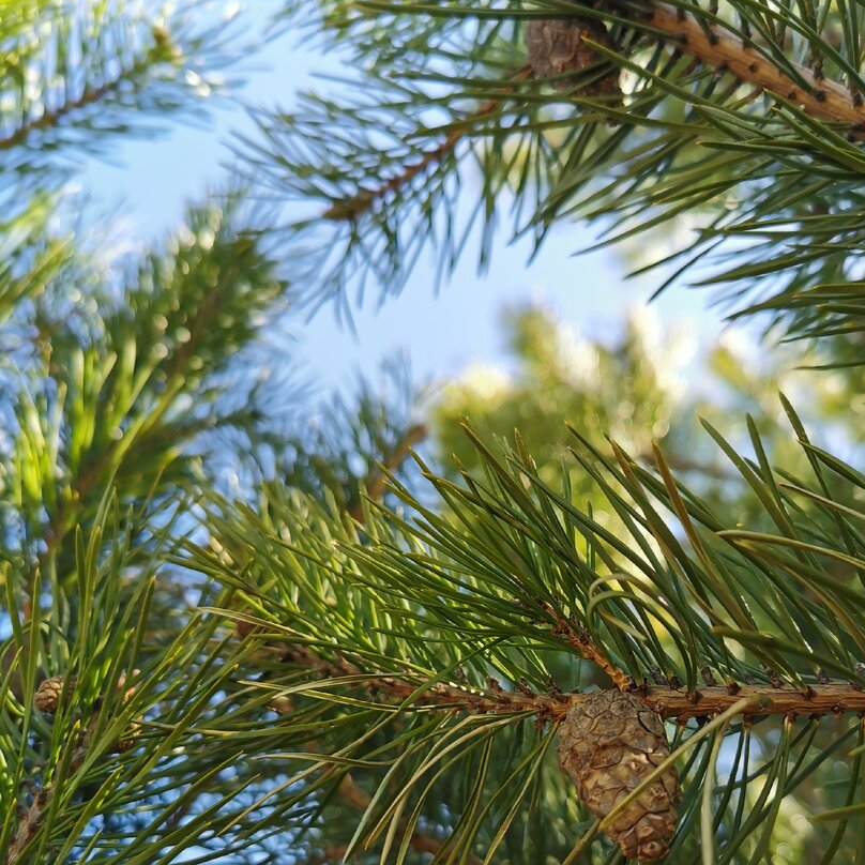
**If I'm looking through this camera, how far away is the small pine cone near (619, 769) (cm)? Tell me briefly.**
Around 34.7 cm.

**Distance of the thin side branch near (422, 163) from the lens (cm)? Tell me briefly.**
About 51.4 cm.

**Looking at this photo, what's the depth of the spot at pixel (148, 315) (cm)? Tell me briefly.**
The depth is 61.5 cm.

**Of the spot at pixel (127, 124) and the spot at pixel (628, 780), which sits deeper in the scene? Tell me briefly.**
That would be the spot at pixel (127, 124).

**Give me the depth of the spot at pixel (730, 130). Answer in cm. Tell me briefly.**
Close to 36.8 cm.

